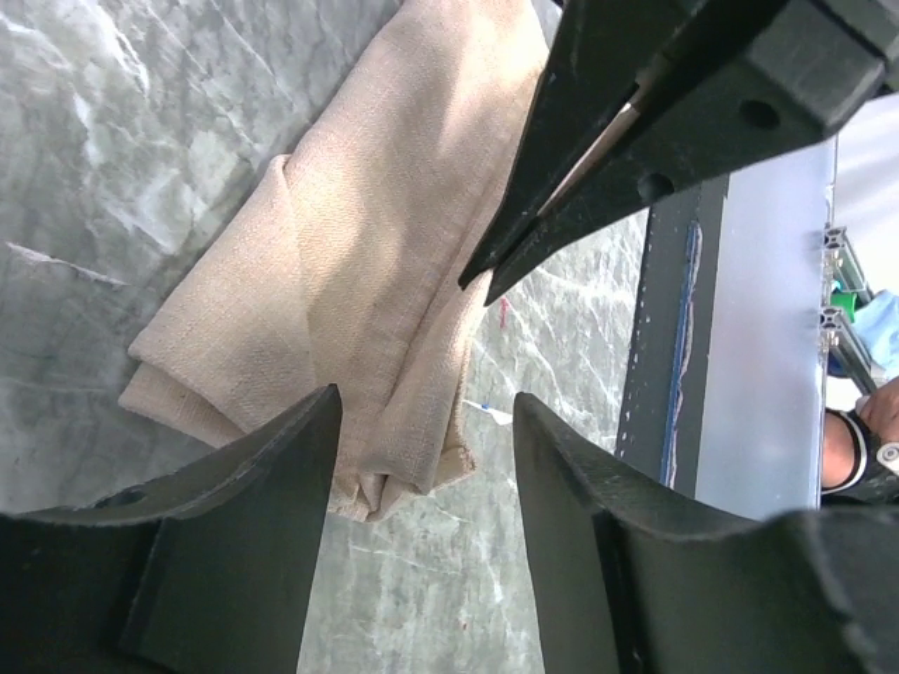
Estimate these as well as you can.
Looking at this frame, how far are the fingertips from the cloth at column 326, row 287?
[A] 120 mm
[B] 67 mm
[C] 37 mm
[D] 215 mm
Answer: B
